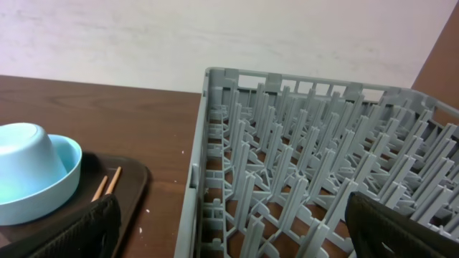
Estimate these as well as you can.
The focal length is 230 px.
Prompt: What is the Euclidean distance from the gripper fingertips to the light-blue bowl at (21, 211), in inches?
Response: Right now, the light-blue bowl at (21, 211) is 10.0 inches from the gripper tips.

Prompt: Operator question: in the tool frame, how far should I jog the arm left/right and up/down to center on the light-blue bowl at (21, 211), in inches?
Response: To center the light-blue bowl at (21, 211) on the tool axis, the gripper moves 8.2 inches left and 4.0 inches down.

